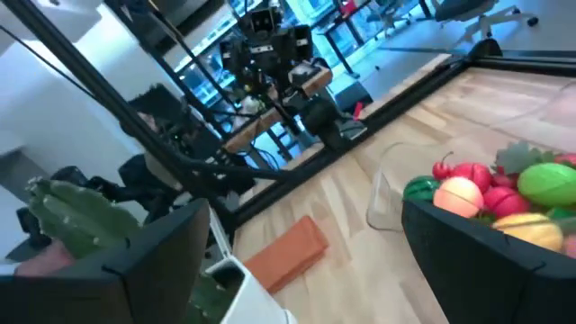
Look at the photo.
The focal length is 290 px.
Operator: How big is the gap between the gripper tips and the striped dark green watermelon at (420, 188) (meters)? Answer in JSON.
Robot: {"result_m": 0.340}
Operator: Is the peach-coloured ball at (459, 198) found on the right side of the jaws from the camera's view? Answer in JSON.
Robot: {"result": true}
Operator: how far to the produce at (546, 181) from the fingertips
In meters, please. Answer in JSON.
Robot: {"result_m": 0.328}
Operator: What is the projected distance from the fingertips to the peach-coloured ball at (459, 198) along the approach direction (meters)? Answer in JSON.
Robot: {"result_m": 0.203}
